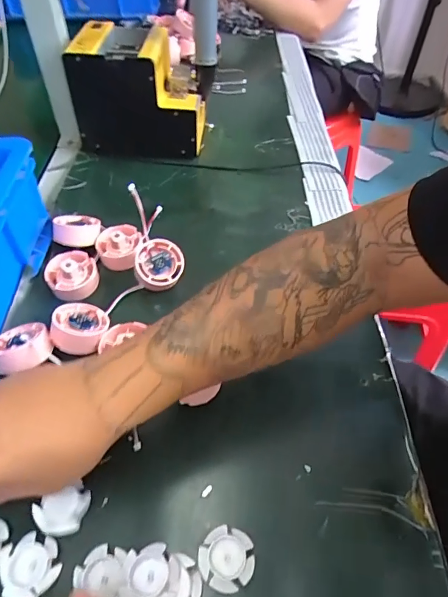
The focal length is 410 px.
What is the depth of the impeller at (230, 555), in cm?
30.5
